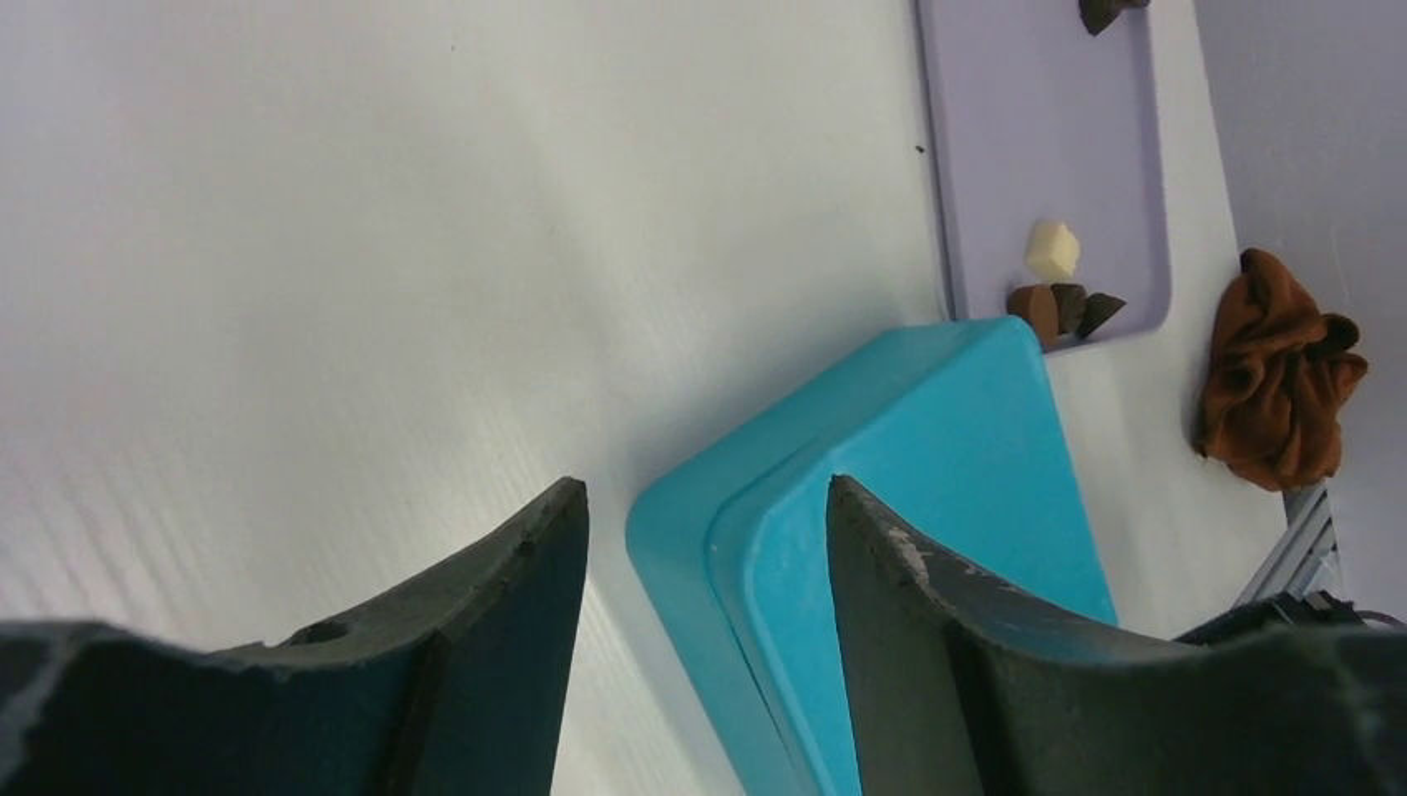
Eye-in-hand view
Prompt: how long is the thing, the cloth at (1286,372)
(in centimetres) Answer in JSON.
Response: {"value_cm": 14.6}

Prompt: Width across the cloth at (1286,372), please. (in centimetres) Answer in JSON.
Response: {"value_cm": 10.3}

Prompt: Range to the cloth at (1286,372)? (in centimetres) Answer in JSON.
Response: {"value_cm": 52.1}

